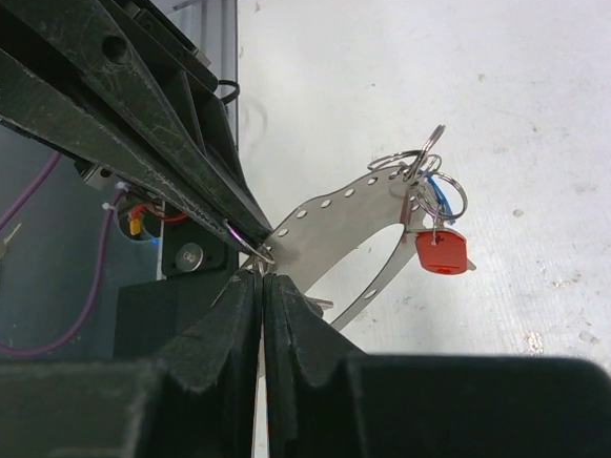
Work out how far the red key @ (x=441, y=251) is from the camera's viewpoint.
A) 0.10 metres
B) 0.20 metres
B
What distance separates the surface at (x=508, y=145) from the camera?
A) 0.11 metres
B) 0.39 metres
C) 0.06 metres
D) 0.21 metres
B
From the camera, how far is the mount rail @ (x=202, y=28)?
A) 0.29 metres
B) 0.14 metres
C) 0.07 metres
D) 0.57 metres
D
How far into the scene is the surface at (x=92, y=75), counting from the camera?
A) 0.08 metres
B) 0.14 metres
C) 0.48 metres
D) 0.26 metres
B
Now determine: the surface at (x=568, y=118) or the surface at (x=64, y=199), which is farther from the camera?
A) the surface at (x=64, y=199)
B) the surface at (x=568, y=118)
A
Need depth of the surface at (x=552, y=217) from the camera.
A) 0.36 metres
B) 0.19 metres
A
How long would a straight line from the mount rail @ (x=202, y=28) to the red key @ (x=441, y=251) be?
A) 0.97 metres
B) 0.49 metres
B
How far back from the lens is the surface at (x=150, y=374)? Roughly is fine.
0.04 metres
